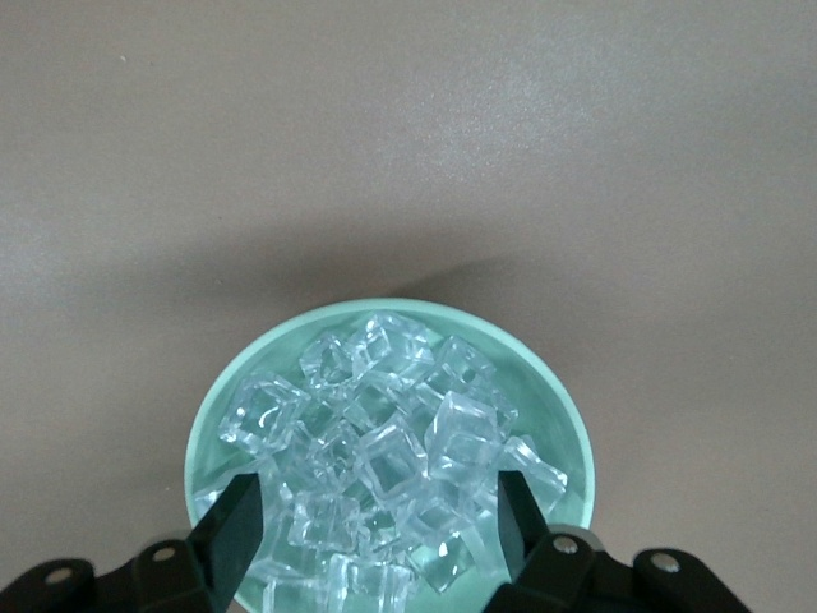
**Determine the physical width of the ice at pixel (264, 408). I need it in centimetres. Tell me briefly.**
About 2.3 centimeters.

**Not the pixel distance, the real one: how far is the green bowl at pixel (549, 414) from the ice at pixel (264, 408), in centimetres? Tell me briefly.**
About 9.9 centimeters apart.

